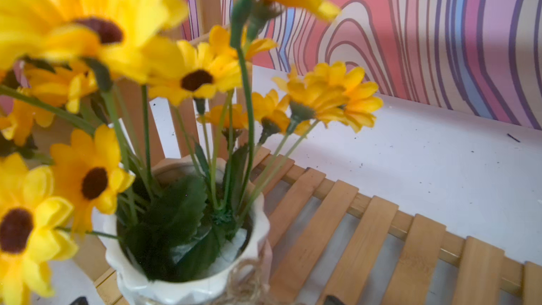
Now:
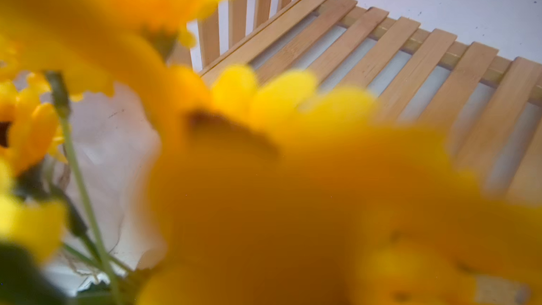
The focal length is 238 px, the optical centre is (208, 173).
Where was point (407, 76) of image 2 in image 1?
[349, 256]
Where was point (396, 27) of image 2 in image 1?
[334, 189]
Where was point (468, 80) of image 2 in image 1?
[419, 264]
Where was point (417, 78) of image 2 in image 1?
[361, 259]
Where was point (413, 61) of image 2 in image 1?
[355, 235]
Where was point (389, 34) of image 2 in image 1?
[327, 196]
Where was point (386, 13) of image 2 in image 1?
[323, 172]
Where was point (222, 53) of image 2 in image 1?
hidden
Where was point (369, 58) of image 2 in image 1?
[308, 227]
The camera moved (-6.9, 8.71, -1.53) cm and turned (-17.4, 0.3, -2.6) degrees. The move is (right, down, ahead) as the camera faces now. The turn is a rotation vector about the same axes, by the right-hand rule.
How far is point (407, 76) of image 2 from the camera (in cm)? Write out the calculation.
In image 1: (349, 256)
Lens distortion: small, but non-square pixels can throw off triangulation
Estimated depth ≈ 21.0 cm
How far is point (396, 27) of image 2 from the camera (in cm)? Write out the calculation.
In image 1: (334, 189)
Lens distortion: small, but non-square pixels can throw off triangulation
Estimated depth ≈ 24.0 cm
